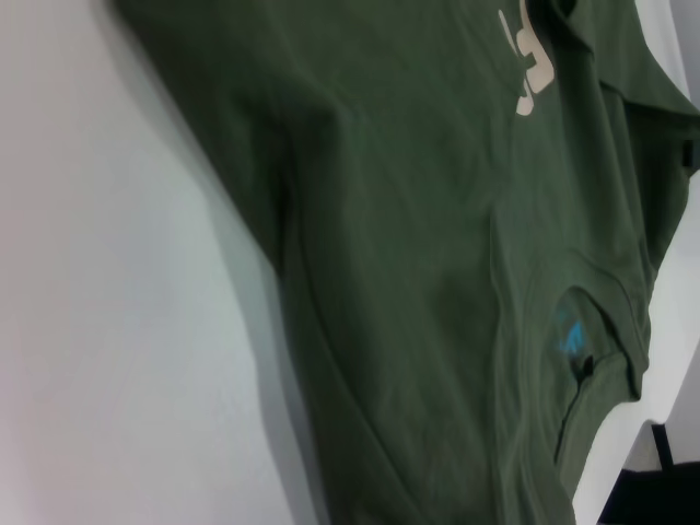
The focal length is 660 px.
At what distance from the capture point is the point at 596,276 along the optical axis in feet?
1.21

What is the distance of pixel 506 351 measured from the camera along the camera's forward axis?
10.26 inches

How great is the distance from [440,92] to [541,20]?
0.483 feet

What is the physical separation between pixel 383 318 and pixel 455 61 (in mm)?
135

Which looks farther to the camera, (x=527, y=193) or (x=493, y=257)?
(x=527, y=193)

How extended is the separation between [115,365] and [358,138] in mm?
96

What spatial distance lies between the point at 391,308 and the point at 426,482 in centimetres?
5.2

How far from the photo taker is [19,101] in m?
0.13

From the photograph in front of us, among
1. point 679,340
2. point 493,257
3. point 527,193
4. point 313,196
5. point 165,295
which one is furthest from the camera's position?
point 679,340

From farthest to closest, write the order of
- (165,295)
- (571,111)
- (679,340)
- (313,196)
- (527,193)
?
(679,340), (571,111), (527,193), (313,196), (165,295)

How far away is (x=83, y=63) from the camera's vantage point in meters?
0.14

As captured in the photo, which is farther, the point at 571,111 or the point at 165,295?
the point at 571,111

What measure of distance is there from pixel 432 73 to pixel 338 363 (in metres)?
0.13

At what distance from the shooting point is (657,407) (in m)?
0.45

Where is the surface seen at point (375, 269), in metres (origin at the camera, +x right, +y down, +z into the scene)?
(0.009, 0.001, 0.191)

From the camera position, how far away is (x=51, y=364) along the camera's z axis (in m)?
0.13

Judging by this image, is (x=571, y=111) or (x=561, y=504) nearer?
(x=561, y=504)

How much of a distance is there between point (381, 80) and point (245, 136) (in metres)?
0.08

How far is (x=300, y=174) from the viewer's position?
0.575 ft

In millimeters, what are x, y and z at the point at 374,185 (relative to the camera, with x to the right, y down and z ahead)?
(10, -25, 205)

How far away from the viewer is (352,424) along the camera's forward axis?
17.7cm

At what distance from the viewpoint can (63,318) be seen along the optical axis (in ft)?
0.43

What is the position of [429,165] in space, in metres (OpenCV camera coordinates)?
(0.031, -0.037, 0.240)
